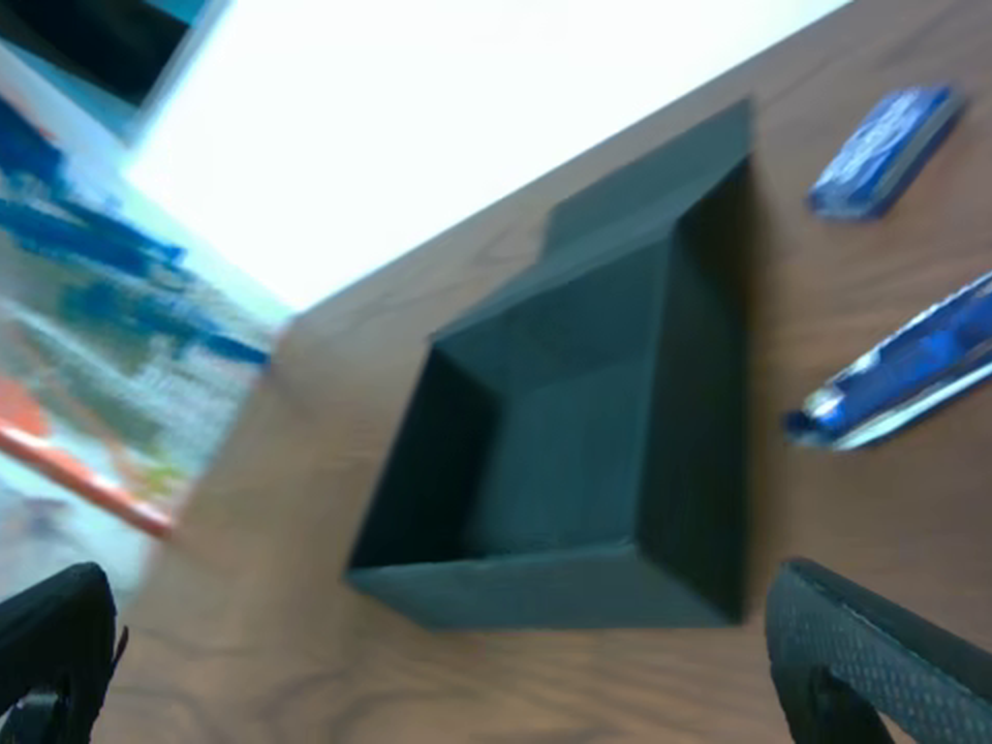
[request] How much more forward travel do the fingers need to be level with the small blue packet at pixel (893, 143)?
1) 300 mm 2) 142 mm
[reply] 1)
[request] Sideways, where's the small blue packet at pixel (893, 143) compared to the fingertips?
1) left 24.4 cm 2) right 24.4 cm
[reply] 2)
